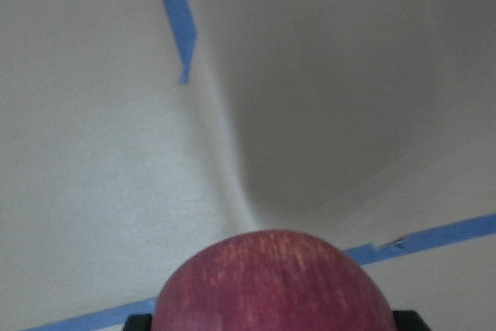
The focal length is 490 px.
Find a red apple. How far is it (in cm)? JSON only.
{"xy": [270, 322], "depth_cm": 12.0}
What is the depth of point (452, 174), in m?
0.211
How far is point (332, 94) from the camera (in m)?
0.205
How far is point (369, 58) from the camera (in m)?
0.200
